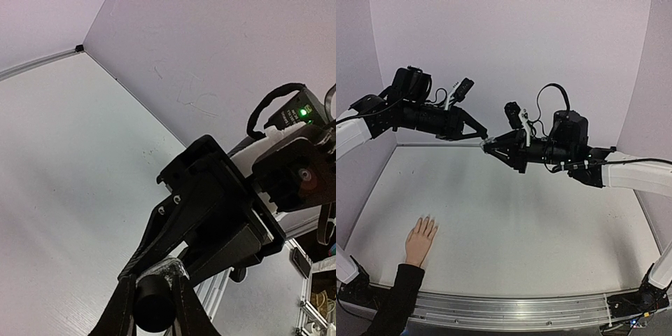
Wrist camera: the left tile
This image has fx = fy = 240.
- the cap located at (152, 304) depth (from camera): 7 centimeters
